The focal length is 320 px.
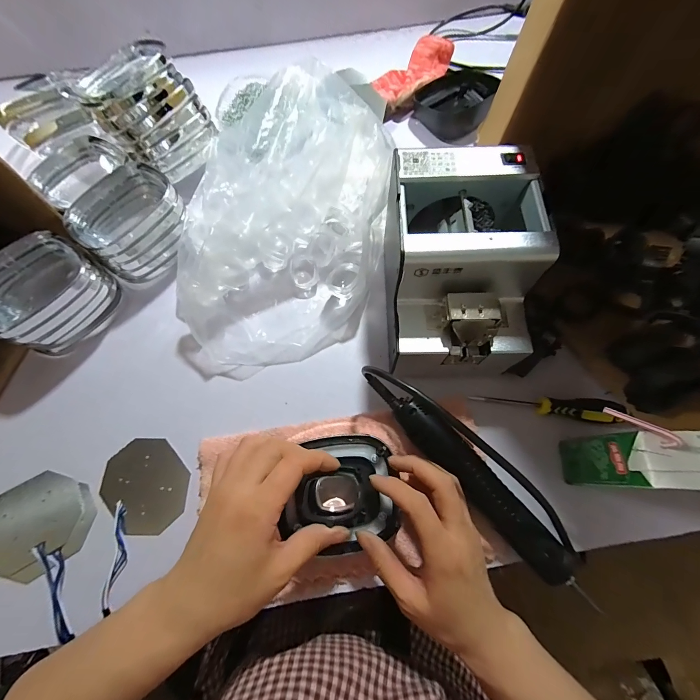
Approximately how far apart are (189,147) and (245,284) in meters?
0.210

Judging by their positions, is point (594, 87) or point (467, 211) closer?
point (467, 211)

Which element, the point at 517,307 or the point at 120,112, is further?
the point at 120,112

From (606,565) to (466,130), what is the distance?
0.757 m

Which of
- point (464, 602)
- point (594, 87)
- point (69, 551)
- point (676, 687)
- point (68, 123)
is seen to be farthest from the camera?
point (676, 687)

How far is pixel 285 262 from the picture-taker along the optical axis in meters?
0.418

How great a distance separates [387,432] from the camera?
0.342 metres

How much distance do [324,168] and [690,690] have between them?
3.122 feet

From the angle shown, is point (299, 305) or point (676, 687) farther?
point (676, 687)

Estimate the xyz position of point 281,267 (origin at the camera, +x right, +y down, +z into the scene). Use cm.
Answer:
(-8.9, -10.7, 41.9)

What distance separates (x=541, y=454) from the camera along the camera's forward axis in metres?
0.340

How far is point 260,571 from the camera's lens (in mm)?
219

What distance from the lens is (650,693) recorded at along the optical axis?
0.517m

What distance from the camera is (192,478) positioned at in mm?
338

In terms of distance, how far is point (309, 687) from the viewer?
0.772 feet

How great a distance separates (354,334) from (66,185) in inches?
18.32

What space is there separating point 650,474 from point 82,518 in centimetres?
50.2

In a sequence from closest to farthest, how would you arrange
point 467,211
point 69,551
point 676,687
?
point 467,211 < point 69,551 < point 676,687

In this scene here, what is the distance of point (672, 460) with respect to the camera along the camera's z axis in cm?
23.3

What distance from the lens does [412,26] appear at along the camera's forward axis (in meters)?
0.591

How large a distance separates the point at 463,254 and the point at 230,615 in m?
0.307

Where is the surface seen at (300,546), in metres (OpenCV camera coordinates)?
(-0.037, 0.147, 0.243)

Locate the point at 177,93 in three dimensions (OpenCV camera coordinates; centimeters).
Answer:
(-21.4, -31.7, 40.1)
